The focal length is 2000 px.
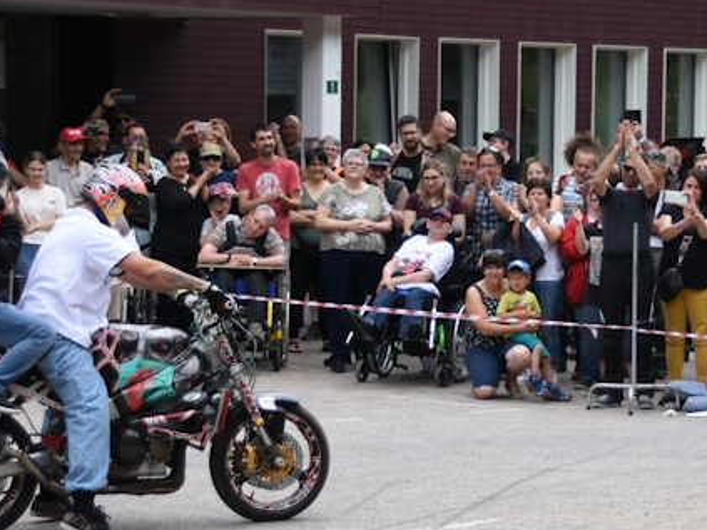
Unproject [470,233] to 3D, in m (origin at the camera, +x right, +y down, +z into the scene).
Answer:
(1.12, -0.31, 19.17)

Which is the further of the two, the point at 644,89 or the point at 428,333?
the point at 644,89

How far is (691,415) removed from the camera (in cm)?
1673

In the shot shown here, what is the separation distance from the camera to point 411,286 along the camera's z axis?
18.4 m

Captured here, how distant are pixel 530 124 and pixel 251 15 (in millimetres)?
6644

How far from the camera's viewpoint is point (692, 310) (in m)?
17.4

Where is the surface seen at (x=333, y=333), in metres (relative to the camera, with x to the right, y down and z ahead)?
(-0.19, 0.66, 19.41)

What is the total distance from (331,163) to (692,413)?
5.55 meters

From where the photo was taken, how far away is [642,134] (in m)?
21.9

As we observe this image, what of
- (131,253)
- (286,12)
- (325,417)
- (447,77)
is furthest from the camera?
(447,77)

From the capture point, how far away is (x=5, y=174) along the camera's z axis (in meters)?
10.6

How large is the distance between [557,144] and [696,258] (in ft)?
38.0

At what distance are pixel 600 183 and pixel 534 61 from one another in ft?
35.8

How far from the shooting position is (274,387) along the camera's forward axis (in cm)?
1779

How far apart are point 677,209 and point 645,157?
4.42 ft

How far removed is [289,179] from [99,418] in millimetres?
9773

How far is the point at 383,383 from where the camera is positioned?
18.6 metres

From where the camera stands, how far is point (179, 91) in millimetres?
25625

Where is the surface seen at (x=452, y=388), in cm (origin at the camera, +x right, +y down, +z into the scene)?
(91, 114, 1842)

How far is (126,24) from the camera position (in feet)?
83.7

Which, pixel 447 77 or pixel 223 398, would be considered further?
pixel 447 77

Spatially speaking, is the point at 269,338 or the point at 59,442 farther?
the point at 269,338

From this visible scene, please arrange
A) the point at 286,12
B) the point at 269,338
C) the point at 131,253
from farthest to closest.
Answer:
the point at 286,12 → the point at 269,338 → the point at 131,253
